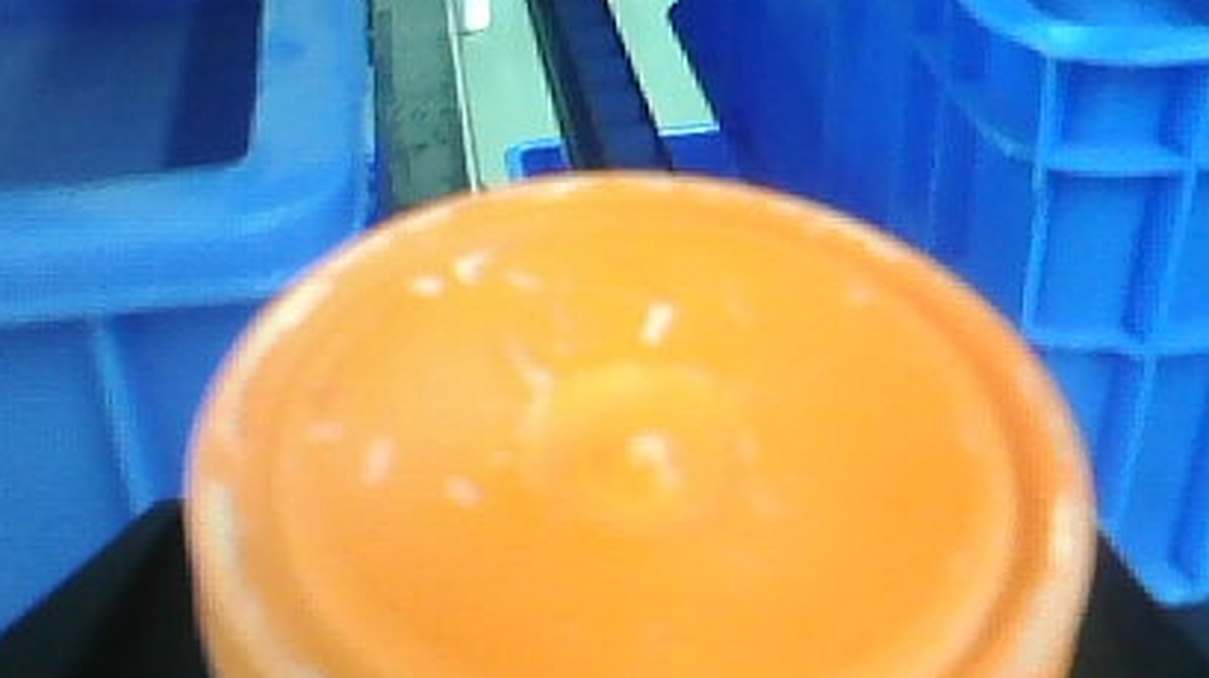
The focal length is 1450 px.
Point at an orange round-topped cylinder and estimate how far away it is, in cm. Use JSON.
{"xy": [641, 517], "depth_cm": 7.9}
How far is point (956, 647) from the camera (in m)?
0.073
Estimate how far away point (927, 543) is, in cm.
7.8
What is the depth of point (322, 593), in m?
0.076
